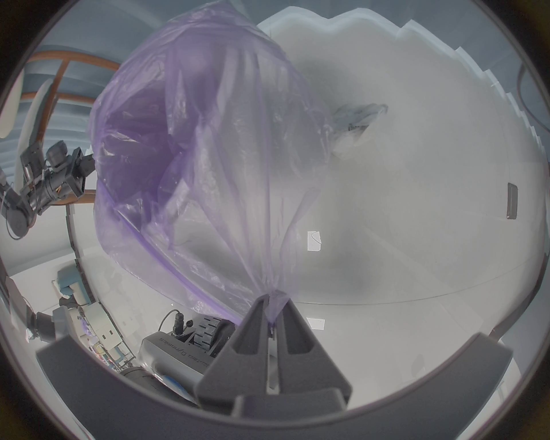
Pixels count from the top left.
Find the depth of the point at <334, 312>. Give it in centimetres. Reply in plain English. The photo places the point at <334, 312> at a depth of 31.2 cm.
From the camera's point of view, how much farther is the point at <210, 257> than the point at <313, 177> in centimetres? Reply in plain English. The point at <210, 257> is farther from the camera than the point at <313, 177> by 9.9 cm.
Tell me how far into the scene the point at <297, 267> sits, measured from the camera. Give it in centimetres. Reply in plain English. In camera coordinates, the point at <297, 267> has a depth of 31.8 cm.
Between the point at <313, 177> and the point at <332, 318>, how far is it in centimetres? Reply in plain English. Between the point at <332, 318> and the point at <313, 177>, the distance is 33.9 cm.
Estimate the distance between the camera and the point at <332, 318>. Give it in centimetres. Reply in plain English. The distance between the lens and the point at <332, 318> is 31.6 cm.
